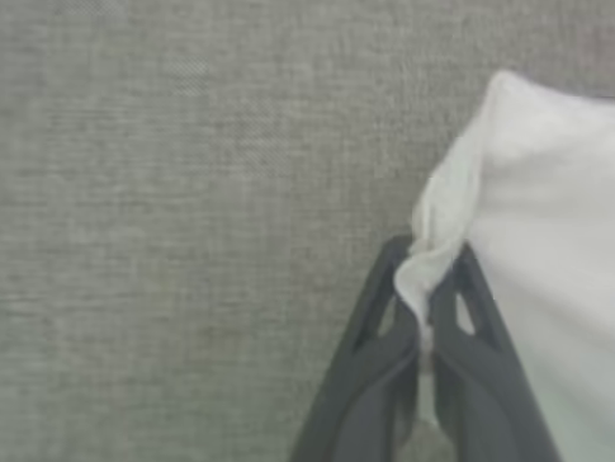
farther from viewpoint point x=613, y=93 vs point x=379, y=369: Point x=613, y=93.
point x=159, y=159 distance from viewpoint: 147 mm.
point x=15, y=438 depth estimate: 141 mm.
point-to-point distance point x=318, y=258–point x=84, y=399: 56 mm.
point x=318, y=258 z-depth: 141 mm.
